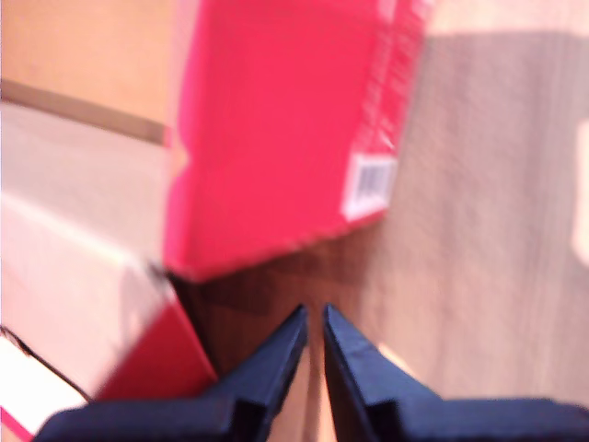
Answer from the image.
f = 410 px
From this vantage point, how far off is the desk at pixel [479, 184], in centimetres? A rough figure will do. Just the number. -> 14
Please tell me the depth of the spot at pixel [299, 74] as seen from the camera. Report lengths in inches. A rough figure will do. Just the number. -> 3
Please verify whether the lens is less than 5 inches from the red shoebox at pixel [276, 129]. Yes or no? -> yes
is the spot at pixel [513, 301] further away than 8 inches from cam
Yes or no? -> no
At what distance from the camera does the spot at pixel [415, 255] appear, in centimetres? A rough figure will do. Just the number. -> 15
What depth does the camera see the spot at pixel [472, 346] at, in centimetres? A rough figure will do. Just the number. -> 15
